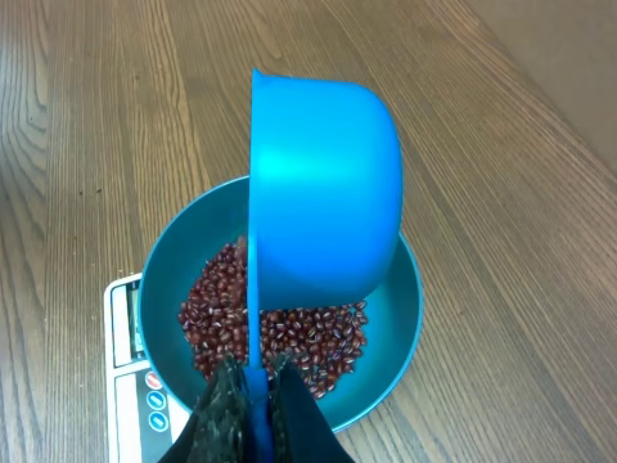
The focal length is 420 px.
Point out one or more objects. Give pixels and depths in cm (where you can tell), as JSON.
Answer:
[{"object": "bowl", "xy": [395, 347], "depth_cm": 25.2}, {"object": "scoop", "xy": [324, 193]}]

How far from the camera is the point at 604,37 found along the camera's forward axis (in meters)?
0.41

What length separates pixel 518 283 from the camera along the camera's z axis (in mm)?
364

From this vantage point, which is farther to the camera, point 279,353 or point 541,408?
point 541,408

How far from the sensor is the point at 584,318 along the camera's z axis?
351 mm

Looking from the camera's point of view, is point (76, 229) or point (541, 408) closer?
point (541, 408)

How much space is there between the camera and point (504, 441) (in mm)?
304

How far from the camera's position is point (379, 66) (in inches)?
19.54

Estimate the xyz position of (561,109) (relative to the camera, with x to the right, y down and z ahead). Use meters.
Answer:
(0.266, -0.129, 0.466)

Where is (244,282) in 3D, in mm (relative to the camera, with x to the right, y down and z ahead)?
(-46, 36, 296)

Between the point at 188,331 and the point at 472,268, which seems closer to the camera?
the point at 188,331

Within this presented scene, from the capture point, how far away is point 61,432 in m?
0.29

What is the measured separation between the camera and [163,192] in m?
0.40

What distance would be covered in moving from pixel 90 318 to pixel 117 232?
0.08 metres

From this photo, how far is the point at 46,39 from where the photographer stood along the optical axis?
522mm

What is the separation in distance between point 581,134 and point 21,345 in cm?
56.4

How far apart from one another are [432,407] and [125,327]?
0.24 m

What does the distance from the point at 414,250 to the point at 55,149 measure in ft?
1.26
